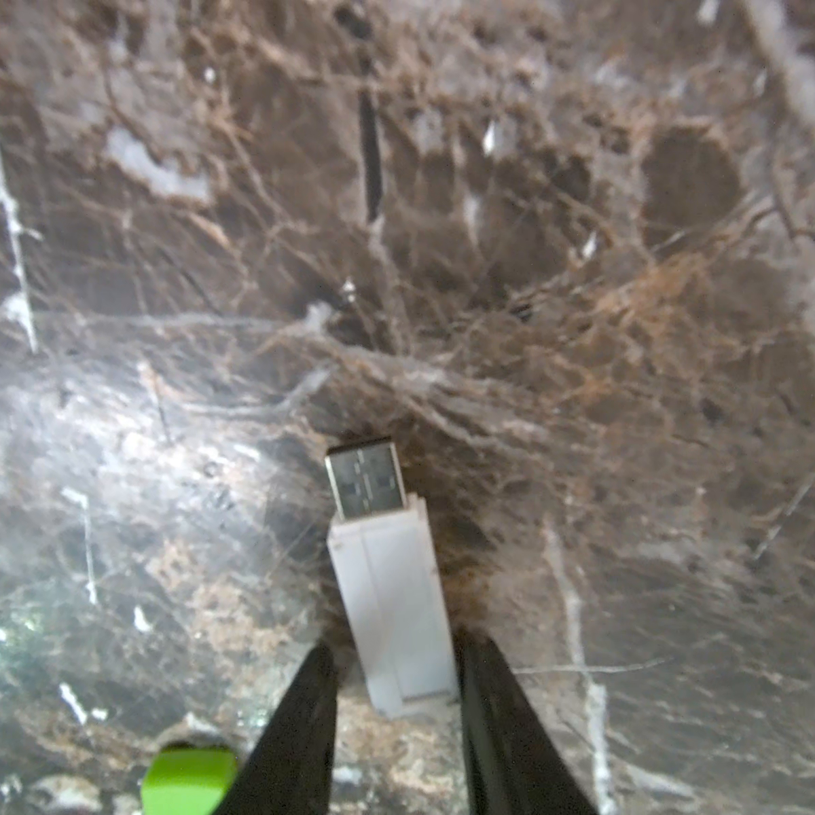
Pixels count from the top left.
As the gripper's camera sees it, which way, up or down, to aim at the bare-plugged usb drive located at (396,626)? up
